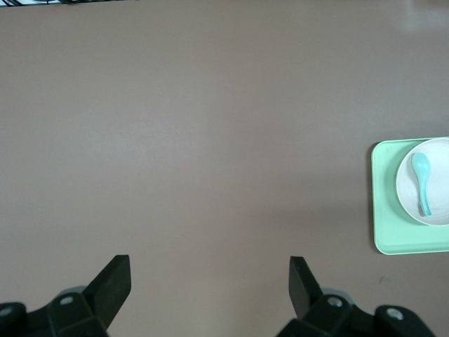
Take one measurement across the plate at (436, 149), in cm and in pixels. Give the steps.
Physical size ≈ 18.1 cm
Edge pixels: (422, 143), (422, 222)
Size in the image = 222 − 143 = 79 px
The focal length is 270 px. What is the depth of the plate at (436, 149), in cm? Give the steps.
Depth = focal length × physical size ÷ size in the image = 270 × 18.1 ÷ 79 = 61.9 cm
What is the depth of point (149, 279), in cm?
64.2
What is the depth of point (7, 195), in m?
0.635
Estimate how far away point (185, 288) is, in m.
0.643
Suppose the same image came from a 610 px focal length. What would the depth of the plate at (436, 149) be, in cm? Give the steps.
Depth = focal length × physical size ÷ size in the image = 610 × 18.1 ÷ 79 = 139.8 cm
